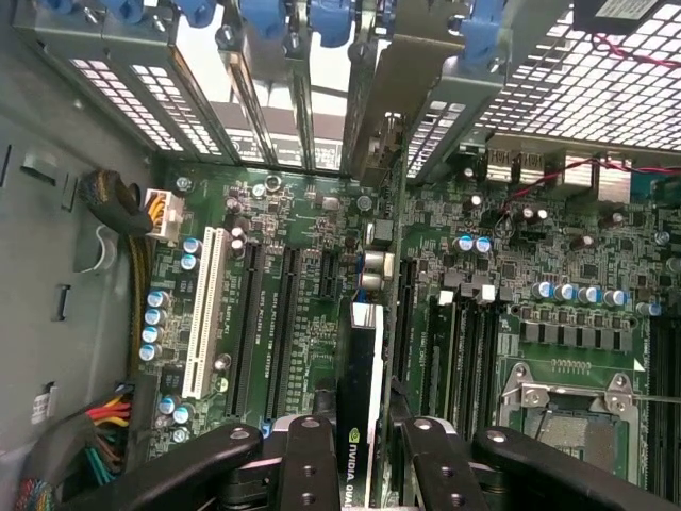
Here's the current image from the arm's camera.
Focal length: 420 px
<question>From the camera's point of view, which is nearer: the motherboard seen at [293, 289] or the gpu seen at [364, 373]?</question>
<answer>the gpu</answer>
<question>Please estimate how far point [602, 190] lies from the gpu seen at [364, 373].</question>
<answer>0.164 m</answer>
<question>Range to point [454, 20]?</question>
<answer>0.114 m</answer>
<question>need distance the motherboard seen at [293, 289] to point [300, 287]</question>
<answer>0.004 m</answer>
<question>Camera-to-point [300, 287] range?</question>
<answer>0.226 m</answer>
<question>So how far away from us is point [65, 111] in this picture?</question>
<answer>0.152 m</answer>
<question>point [28, 49] or point [501, 333] nearer to camera</question>
<answer>point [28, 49]</answer>
<question>From the camera, how far is point [265, 340]?</question>
<answer>0.221 m</answer>
